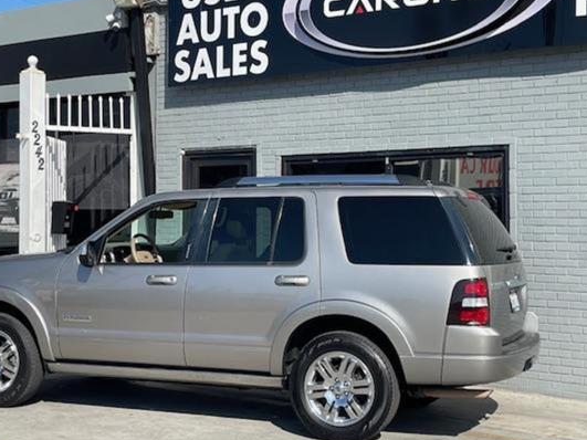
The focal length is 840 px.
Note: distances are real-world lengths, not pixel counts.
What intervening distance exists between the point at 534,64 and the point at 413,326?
379 cm

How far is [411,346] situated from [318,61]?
459 centimetres

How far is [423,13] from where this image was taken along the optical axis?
9.18m

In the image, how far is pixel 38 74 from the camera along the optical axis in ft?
35.1

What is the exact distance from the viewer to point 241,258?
6847 mm

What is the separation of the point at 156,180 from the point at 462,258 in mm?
6082

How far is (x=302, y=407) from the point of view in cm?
649

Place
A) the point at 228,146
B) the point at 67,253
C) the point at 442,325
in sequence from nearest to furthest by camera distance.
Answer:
1. the point at 442,325
2. the point at 67,253
3. the point at 228,146

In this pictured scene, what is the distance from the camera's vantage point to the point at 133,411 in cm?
736

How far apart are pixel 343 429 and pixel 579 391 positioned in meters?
3.23

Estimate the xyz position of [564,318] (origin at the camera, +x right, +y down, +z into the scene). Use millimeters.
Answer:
(2724, 995, 8546)

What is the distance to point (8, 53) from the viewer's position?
12.5m

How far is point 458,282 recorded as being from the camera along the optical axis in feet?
20.1

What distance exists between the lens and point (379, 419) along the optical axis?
20.6 ft

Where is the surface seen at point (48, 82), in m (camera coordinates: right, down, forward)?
(-3.56, -2.00, 12.10)

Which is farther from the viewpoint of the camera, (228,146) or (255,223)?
(228,146)

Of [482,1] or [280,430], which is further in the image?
[482,1]

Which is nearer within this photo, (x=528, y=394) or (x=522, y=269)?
(x=522, y=269)

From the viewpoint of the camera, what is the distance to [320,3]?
985 cm

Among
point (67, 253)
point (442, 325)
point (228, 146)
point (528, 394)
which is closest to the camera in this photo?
point (442, 325)

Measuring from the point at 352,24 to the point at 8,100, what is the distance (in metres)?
5.69

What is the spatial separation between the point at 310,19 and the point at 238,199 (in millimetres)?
3646

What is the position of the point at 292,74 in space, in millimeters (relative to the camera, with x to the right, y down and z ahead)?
(-13, -1759, 10144)
